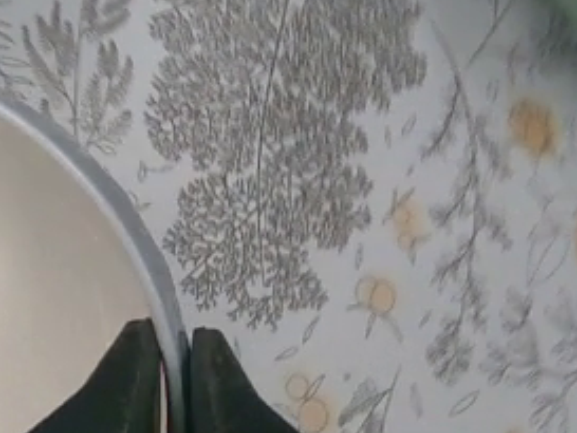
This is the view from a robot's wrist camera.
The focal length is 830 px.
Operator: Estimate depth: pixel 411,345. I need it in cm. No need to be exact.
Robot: 29 cm.
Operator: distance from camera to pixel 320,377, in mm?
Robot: Looks like 278 mm.
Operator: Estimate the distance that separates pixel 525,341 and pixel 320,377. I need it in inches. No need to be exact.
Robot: approx 3 in
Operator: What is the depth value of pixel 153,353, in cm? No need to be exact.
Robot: Roughly 13 cm from the viewpoint.
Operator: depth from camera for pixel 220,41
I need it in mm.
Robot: 284 mm, roughly.
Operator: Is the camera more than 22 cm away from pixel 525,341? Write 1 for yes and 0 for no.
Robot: 1
